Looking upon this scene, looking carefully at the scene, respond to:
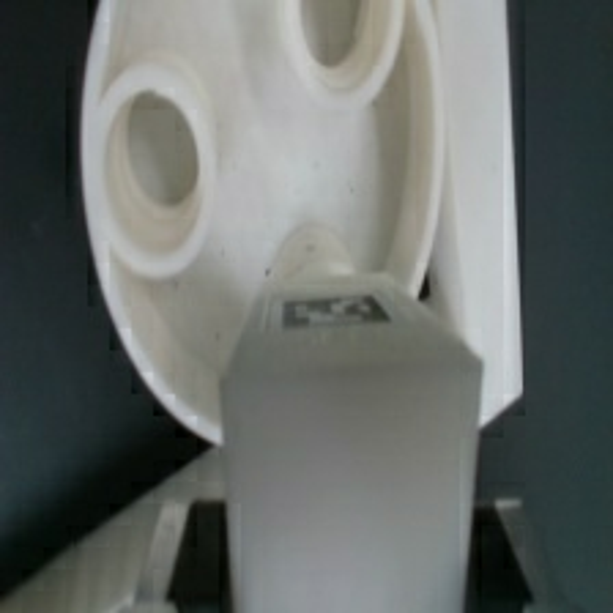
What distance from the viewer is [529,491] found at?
0.213 meters

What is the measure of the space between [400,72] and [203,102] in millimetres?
63

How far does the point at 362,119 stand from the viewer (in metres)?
0.144

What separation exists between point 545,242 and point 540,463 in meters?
0.066

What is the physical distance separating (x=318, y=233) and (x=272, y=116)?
0.028m

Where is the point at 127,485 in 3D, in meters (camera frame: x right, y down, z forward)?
(-0.071, 0.040, 0.168)

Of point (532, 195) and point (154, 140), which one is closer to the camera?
point (154, 140)

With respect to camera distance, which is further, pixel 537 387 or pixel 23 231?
pixel 537 387

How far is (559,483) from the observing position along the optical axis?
216 millimetres

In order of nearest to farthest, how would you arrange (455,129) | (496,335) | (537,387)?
(455,129) < (496,335) < (537,387)

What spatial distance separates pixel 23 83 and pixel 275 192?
0.078 meters

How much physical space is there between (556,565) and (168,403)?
0.681 ft

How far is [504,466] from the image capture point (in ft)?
0.674

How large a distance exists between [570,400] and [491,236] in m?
0.096

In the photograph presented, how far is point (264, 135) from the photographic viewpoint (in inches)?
5.51

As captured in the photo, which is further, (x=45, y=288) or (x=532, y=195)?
(x=532, y=195)

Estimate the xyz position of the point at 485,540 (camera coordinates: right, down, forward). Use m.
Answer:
(0.035, 0.027, 0.087)

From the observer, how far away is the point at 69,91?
0.436 ft

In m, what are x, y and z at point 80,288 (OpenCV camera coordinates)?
(-0.078, -0.002, 0.147)

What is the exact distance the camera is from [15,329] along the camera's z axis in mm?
146

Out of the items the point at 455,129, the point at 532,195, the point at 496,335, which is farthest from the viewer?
the point at 532,195

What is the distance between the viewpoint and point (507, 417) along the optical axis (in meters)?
0.199

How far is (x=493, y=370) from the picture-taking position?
15.6cm
